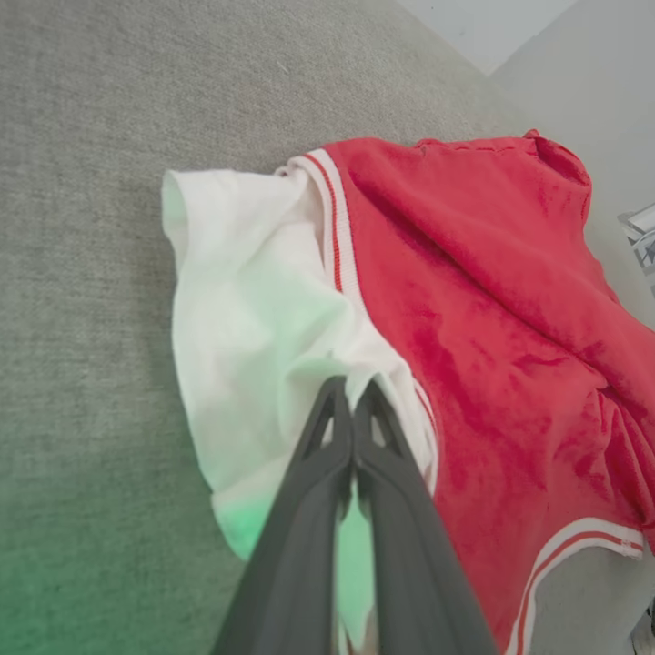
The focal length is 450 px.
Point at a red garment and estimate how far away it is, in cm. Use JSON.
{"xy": [467, 267], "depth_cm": 20.1}
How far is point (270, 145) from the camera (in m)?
0.158
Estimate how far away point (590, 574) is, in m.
0.234
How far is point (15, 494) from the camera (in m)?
0.085
